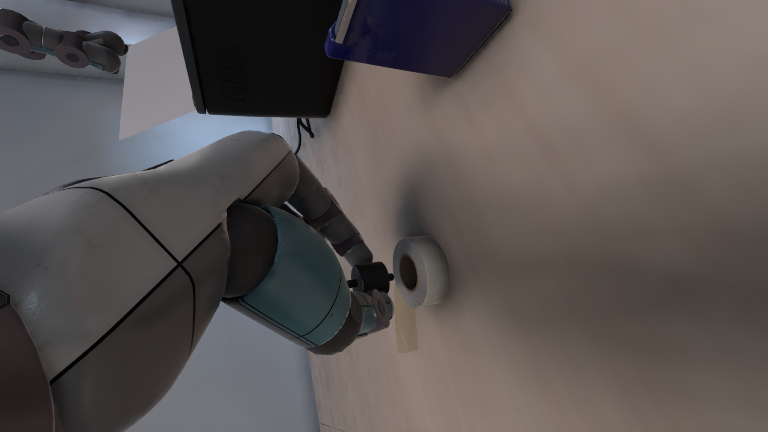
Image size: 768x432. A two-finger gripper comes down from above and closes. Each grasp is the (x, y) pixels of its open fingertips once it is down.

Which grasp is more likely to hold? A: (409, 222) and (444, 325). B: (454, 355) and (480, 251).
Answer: A

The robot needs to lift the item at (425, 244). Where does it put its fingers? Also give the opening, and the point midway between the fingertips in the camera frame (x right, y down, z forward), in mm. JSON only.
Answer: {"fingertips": [[415, 223], [435, 318]], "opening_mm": 74, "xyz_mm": [32, 42, 232]}

